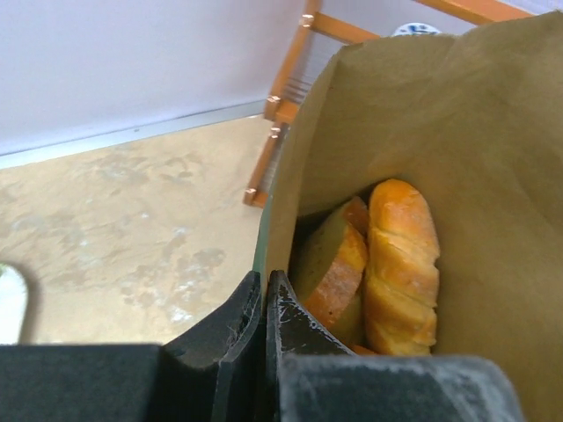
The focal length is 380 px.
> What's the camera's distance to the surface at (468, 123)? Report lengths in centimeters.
Looks like 21.3 cm.
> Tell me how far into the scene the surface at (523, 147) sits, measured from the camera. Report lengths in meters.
Depth: 0.202 m.
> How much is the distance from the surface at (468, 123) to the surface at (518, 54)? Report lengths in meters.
0.044 m or so.
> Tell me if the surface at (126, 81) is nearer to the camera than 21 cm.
no
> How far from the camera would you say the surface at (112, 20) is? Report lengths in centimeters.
35.7 cm.
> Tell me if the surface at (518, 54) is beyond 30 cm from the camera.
no
